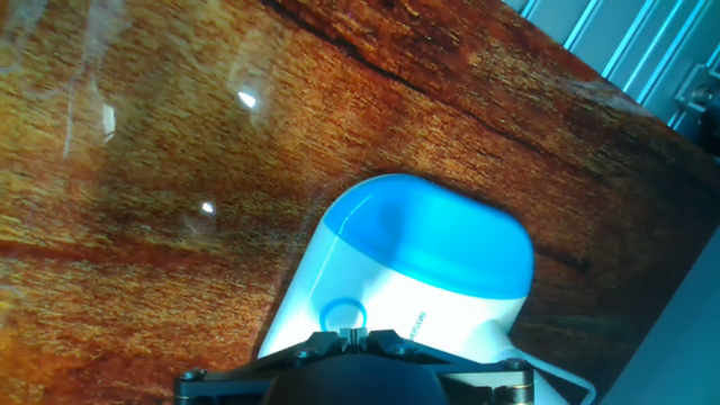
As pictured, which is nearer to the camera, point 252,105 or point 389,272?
point 252,105

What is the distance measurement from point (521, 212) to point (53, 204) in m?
0.271

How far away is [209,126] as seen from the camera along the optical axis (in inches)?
9.87

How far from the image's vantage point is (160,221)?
0.258 m

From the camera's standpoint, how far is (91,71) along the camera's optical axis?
0.224 m

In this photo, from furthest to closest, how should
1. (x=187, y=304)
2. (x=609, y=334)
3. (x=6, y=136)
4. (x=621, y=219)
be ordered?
(x=609, y=334) > (x=621, y=219) > (x=187, y=304) > (x=6, y=136)

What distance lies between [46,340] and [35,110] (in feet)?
0.385

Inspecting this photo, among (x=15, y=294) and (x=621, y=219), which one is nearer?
(x=15, y=294)

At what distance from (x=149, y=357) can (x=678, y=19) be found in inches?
15.36

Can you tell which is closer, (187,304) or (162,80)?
(162,80)

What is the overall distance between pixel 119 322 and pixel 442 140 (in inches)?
8.05

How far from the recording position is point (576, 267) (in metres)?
0.380

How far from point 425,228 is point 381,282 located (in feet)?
0.129

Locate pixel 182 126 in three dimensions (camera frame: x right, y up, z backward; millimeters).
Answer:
(-87, 34, -246)

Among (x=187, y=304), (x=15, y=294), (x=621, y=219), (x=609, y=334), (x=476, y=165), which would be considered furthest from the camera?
(x=609, y=334)

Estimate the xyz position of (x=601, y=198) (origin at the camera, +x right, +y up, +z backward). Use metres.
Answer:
(0.170, -0.001, -0.363)

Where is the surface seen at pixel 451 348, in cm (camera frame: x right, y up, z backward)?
(5.4, -9.3, -31.3)

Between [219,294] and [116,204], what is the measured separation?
0.243 ft

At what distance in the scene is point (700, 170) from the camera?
0.390 meters

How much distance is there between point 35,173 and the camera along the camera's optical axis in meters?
0.230

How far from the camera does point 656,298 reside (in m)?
0.429

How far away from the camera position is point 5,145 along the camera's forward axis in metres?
0.222

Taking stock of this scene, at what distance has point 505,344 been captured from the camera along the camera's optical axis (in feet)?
1.006
